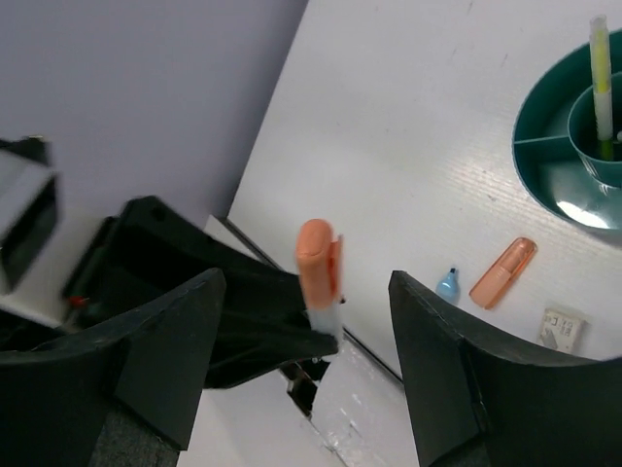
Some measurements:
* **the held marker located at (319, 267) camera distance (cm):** 16.0
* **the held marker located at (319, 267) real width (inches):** 0.7
